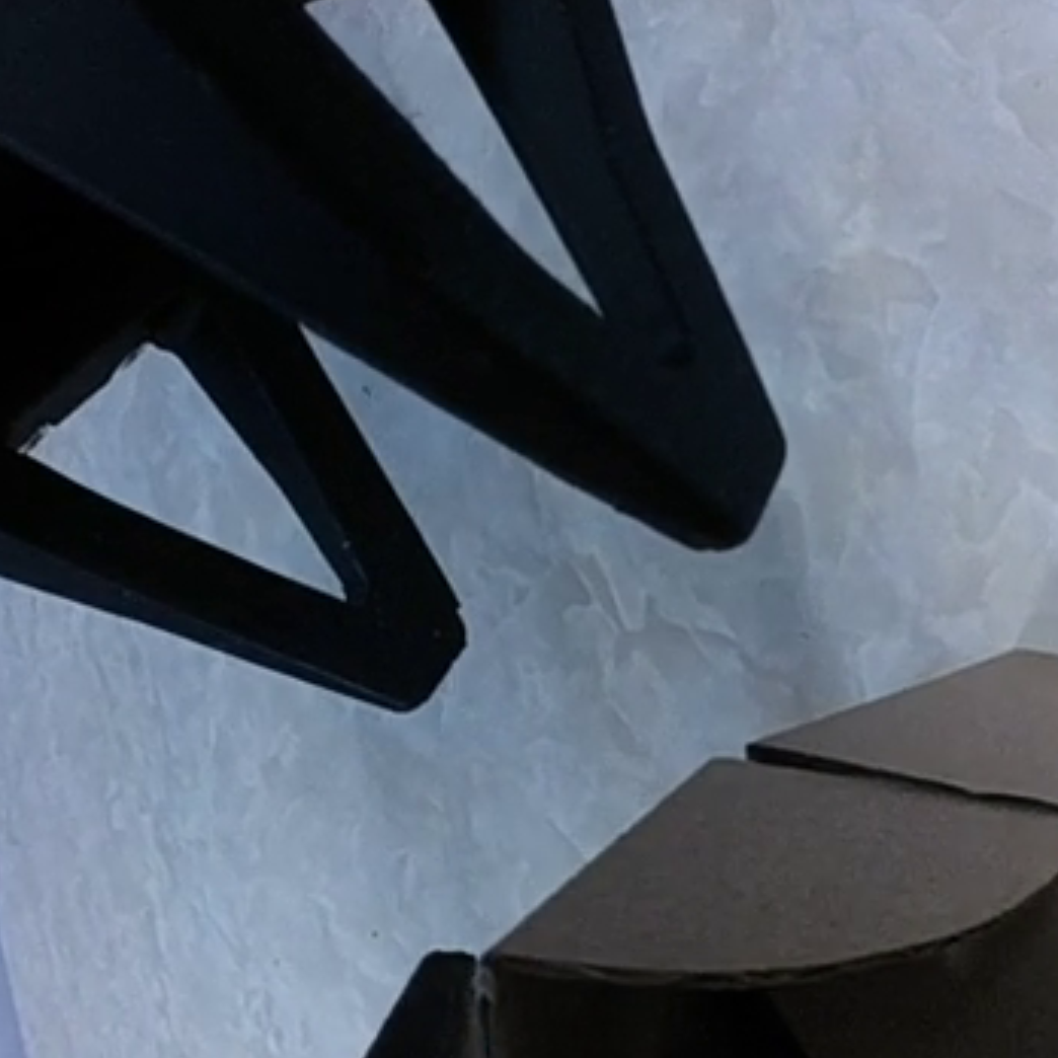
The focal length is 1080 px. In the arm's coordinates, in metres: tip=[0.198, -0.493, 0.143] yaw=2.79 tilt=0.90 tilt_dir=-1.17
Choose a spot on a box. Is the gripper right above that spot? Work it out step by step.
Box: at (931, 940)
Where the gripper would land: (1015, 785)
Gap right in the image ≈ 0.029 m (as if seen from straight overhead; perspective puts the point's pixel left of the landing spot)
Gap up in the image ≈ 0.004 m
Image right, in the arm's axes = (cos(yaw), sin(yaw)) = (cos(2.79), sin(2.79)) = (-0.939, 0.344)
Image up, in the arm's axes = (-sin(yaw), cos(yaw)) = (-0.344, -0.939)
Move = gap right * image right + gap up * image up = 0.029 * (-0.939, 0.344) + 0.004 * (-0.344, -0.939) = (-0.029, 0.006) m
Target = tip + move = (0.198, -0.493) + (-0.029, 0.006) = (0.169, -0.487) m
Length of the move = sqrt((-0.029)^2 + 0.006^2) = 0.030 m
Lined up (within 0.02 m)? 0.030 >= 0.02, so no
